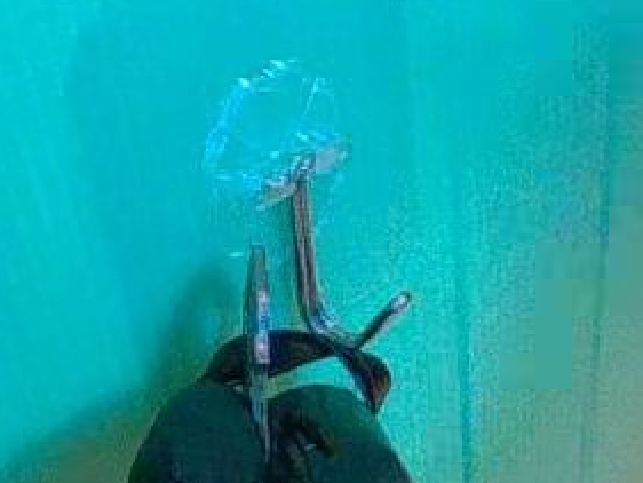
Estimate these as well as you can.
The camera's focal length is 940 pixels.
<question>How far back from the point at (323,170) is the point at (561,154) along the optical axis, in cm? Just the number.</question>
<answer>5.1</answer>
<question>If I'm looking through this camera, how far away is the point at (438,335), in cm? Just the number.</question>
<answer>15.1</answer>
<question>The point at (248,474): less than 3.1 centimeters from camera?</question>
<answer>no</answer>
<question>Depth of the point at (44,383) from the viewer, in cm? Just the number.</question>
<answer>9.6</answer>
<question>Between the point at (262,413) and the point at (44,383), what's the distance, in cm? Just the number.</question>
<answer>2.4</answer>
<question>In the actual world, the point at (561,154) is how far from the point at (323,170), in cm? Just the number.</question>
<answer>6.5</answer>
<question>Depth comparison between the point at (573,266) and the point at (262,413): which is farther?</question>
<answer>point at (573,266)</answer>
<question>The point at (438,335) is how far from the point at (573,266), in cm? Just the number.</question>
<answer>4.5</answer>
